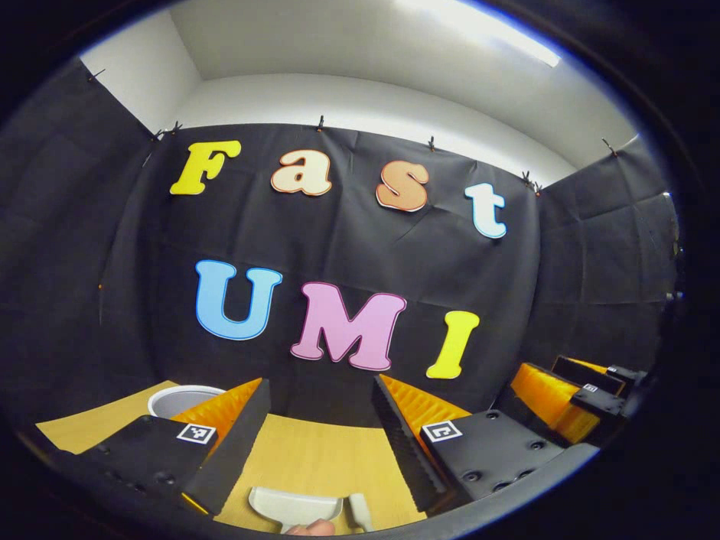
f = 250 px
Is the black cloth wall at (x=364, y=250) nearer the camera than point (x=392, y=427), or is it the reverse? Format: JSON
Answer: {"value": "point (x=392, y=427)"}
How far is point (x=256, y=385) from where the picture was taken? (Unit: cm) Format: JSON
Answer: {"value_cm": 11.4}
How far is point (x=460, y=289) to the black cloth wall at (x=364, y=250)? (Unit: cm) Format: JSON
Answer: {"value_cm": 25.9}
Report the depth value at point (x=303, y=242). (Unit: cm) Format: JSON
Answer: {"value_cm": 54.4}
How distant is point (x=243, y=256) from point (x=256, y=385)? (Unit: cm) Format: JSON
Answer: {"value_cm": 48.9}
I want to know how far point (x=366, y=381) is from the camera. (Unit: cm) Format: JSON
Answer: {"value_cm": 55.6}
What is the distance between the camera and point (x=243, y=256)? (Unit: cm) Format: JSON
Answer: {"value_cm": 53.4}
